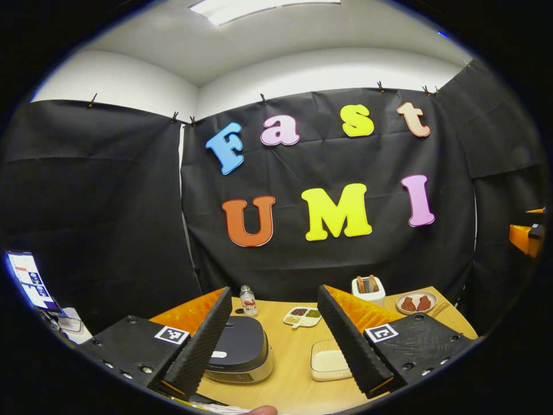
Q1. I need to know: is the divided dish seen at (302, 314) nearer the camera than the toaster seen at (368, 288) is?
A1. no

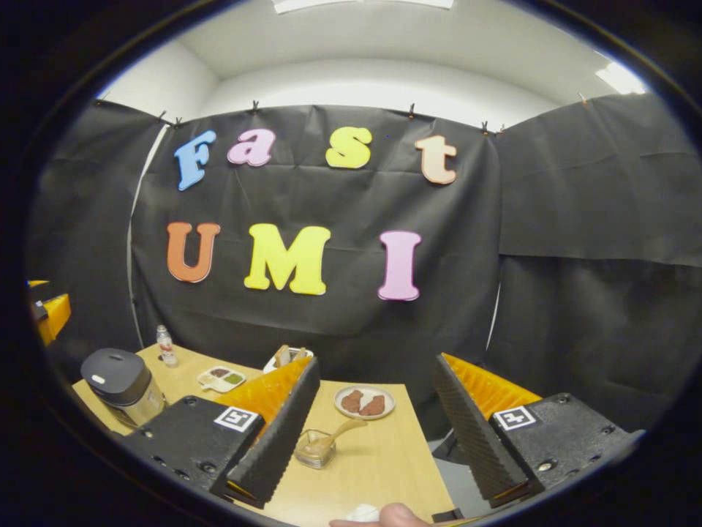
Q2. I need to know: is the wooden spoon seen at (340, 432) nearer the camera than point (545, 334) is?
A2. yes

